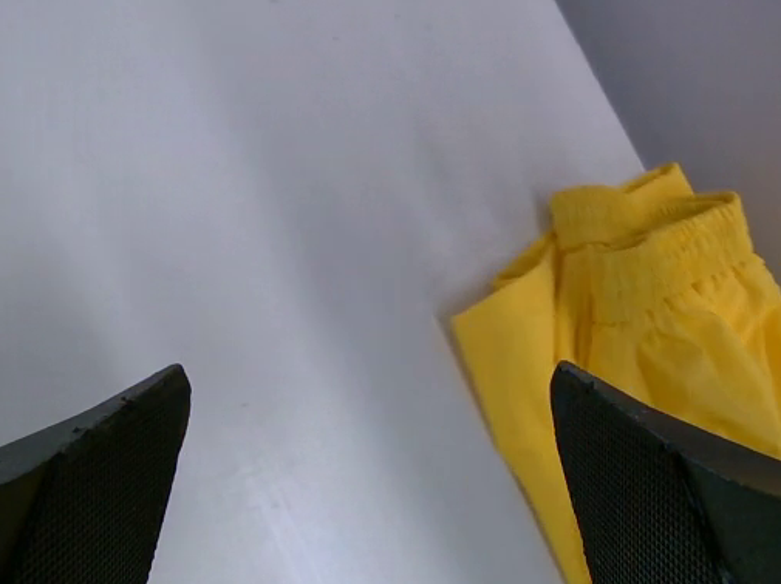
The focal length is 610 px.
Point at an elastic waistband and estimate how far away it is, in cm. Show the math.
Position in the image: (701, 237)
Endpoints: (651, 227), (683, 289)
Apparent size = √((683 − 651)² + (289 − 227)²) = 70 px
Real size ≈ 4.6 cm
Distance from the camera = focal length × real size ÷ apparent size = 610 × 4.6 ÷ 70 = 40.1 cm
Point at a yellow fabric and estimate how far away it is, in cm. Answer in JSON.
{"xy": [645, 288], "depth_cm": 39.3}
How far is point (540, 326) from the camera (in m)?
0.381
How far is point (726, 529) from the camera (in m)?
0.077
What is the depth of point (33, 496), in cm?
8.3
